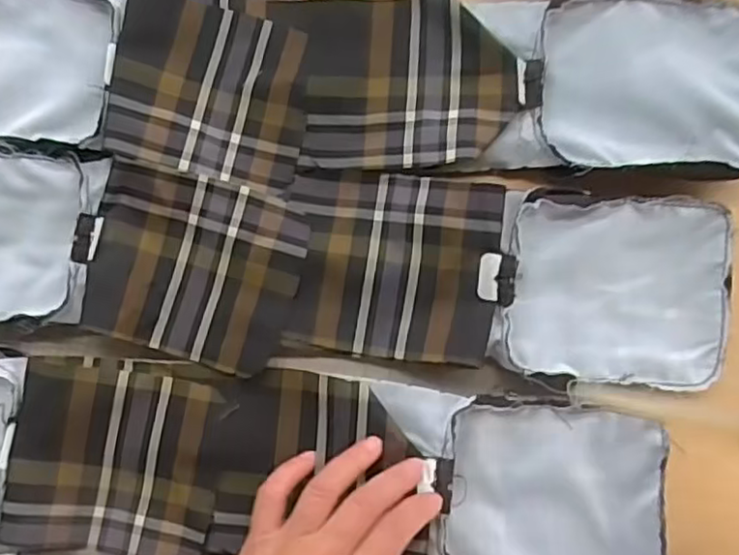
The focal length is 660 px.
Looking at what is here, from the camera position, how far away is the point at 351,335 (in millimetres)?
425

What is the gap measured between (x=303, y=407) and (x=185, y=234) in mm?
136

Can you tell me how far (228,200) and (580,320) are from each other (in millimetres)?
234

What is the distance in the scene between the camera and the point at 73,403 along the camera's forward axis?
1.332 ft

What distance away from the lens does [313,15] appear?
44.0 cm

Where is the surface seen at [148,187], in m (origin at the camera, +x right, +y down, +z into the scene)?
(-0.143, -0.058, 0.417)

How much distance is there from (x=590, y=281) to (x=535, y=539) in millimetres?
159

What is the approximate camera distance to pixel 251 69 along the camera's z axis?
43.6 centimetres

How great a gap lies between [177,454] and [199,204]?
0.161 meters

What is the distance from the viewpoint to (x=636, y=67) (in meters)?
0.422

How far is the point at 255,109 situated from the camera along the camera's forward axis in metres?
0.436

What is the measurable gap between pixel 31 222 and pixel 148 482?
0.616 feet

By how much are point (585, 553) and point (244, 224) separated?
0.288m

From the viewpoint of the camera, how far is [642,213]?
0.416m

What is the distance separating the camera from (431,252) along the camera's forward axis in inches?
16.53

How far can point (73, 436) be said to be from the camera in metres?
0.412

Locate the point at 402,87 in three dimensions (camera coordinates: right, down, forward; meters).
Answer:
(0.021, -0.124, 0.432)

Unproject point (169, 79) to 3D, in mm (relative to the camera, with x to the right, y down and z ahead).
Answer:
(-131, -129, 423)
